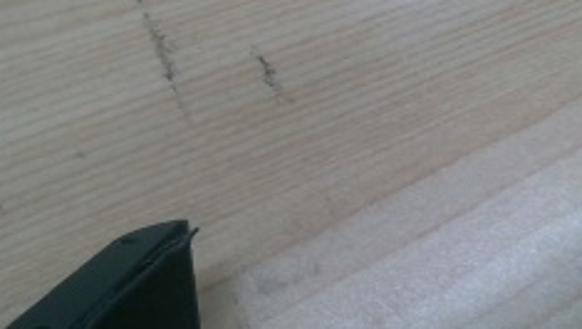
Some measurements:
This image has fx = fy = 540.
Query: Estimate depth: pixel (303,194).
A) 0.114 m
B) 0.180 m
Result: A
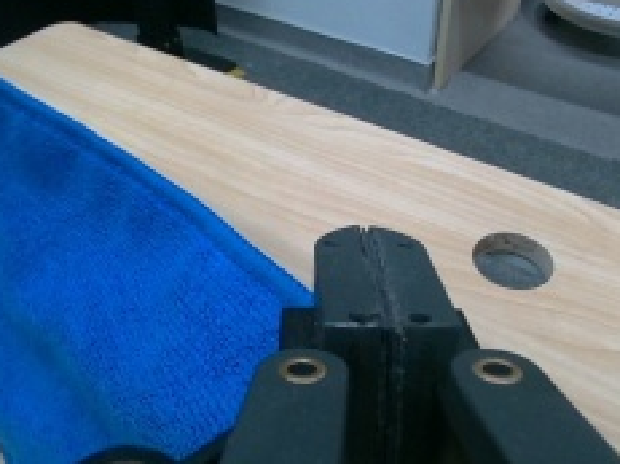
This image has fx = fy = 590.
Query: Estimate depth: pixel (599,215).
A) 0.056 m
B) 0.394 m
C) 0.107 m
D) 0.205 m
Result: B
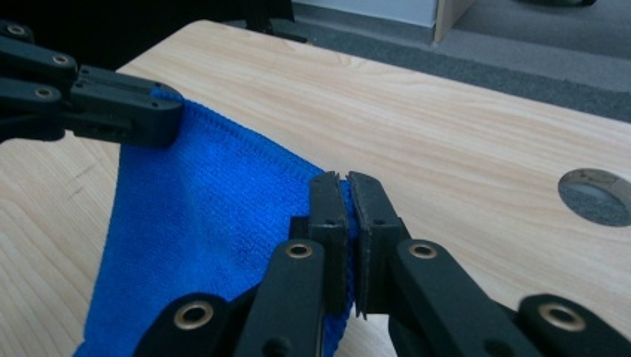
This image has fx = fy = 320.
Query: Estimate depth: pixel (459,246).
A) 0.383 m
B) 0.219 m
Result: B
